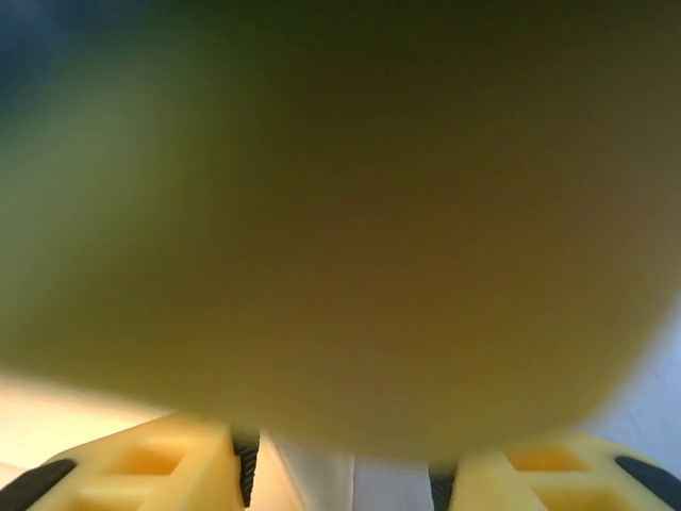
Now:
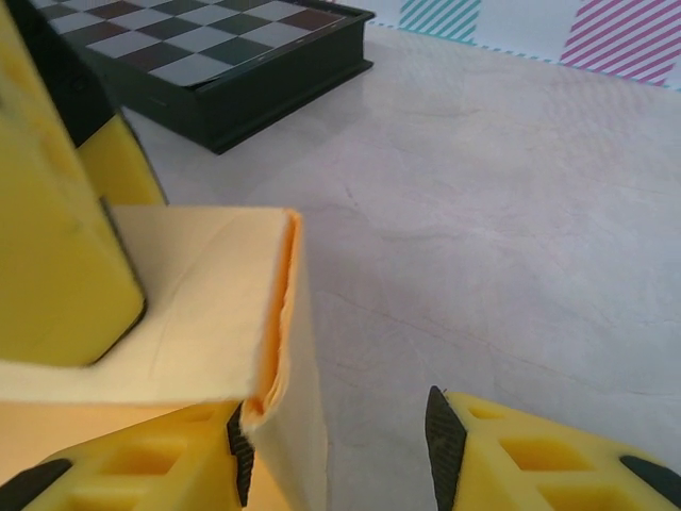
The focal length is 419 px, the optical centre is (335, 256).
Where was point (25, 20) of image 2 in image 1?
out of view
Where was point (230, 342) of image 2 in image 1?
moved
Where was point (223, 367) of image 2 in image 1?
moved
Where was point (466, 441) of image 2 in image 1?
on the gripper
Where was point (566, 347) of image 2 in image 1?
out of view
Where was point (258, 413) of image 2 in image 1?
moved
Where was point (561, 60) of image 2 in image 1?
out of view
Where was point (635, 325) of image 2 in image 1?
out of view
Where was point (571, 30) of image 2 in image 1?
out of view
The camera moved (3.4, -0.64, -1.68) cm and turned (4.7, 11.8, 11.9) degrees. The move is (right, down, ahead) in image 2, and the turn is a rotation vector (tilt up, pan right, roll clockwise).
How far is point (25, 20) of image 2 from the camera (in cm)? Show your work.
In image 1: out of view, so can't triangulate
Depth ≈ 10.6 cm
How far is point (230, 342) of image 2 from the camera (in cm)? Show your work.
In image 1: it moved, so can't triangulate
Depth ≈ 6.4 cm
